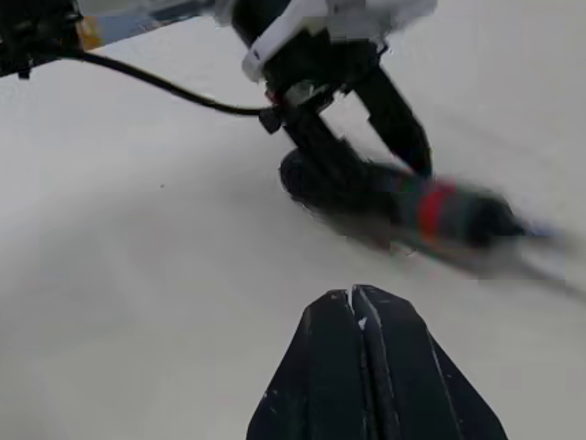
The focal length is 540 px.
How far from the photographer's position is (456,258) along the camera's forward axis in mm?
304

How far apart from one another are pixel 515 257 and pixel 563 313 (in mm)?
44

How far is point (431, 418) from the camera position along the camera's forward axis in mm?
62

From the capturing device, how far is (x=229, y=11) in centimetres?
30.8

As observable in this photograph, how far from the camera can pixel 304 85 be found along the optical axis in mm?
296

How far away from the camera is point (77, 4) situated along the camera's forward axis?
0.268 m

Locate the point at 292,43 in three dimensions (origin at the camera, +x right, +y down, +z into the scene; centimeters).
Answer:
(0.0, -9.1, 28.4)

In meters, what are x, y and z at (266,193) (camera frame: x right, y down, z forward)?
(-0.018, -0.018, 0.374)

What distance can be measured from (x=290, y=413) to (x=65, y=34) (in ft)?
0.864

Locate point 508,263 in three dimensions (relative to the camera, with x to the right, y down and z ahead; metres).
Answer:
(0.119, 0.024, 0.294)

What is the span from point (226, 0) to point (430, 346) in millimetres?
275

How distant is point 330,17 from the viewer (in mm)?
263

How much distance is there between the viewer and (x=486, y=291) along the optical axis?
0.923 feet

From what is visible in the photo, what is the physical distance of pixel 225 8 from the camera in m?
0.308

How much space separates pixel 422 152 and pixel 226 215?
132 mm

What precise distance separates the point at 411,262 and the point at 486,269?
0.134 feet

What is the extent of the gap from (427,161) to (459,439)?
0.951 ft

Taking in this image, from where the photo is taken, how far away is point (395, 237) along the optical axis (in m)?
0.321
